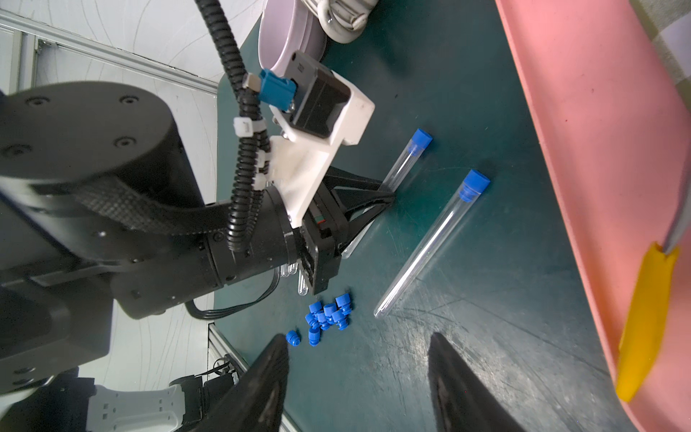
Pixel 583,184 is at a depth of 14 centimeters.
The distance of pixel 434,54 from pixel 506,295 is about 20 centimeters.
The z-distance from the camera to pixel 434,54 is 22 centimeters.
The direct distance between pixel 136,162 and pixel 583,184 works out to 22 centimeters.
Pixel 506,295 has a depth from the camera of 17 centimeters.
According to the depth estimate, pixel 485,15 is 19 centimeters from the camera.
